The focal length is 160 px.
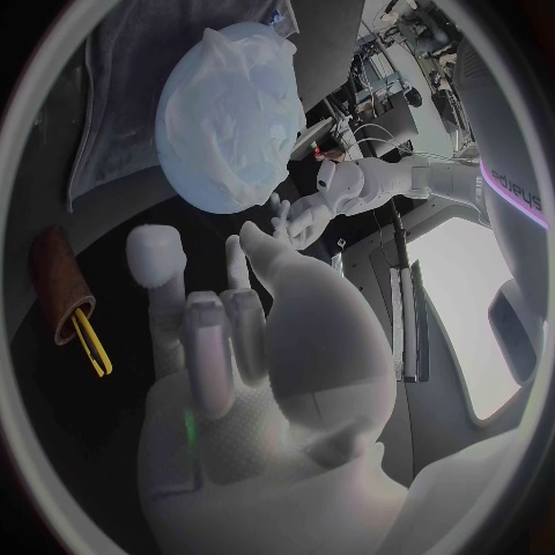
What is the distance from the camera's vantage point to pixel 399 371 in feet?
1.28

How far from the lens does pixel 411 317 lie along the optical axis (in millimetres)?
428

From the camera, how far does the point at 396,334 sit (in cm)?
44.6

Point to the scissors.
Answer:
(87, 342)

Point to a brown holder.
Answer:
(56,275)
